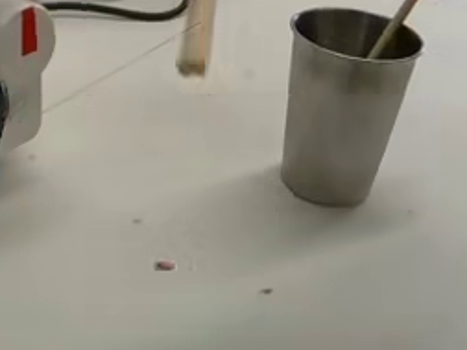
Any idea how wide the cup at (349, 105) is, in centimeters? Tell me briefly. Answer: The width across the cup at (349, 105) works out to 5.3 centimeters.
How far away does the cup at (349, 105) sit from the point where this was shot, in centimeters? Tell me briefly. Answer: Looking through the camera, the cup at (349, 105) is about 33.6 centimeters away.
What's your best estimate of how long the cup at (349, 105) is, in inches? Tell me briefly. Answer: The overall length of the cup at (349, 105) works out to 3.9 inches.
